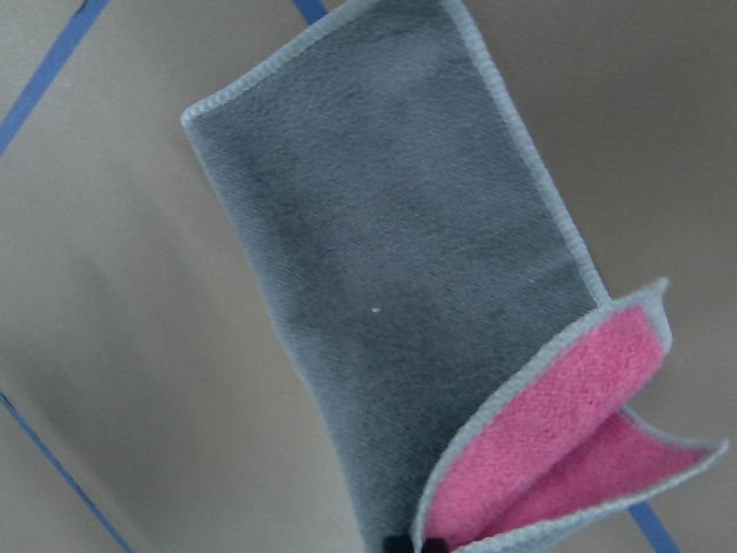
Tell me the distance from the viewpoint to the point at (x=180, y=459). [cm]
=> Approx. 36.2 centimetres
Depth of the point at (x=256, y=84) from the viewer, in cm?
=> Approx. 23.4 centimetres
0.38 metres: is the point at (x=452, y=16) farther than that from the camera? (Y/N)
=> N
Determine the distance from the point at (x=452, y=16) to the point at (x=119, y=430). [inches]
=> Approx. 13.2 inches
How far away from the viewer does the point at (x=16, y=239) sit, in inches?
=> Approx. 13.5 inches
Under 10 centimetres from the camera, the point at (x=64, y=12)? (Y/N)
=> N
